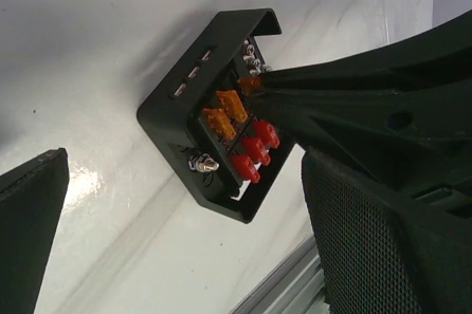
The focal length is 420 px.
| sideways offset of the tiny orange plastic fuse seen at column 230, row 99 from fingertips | 0.028 meters to the right. |
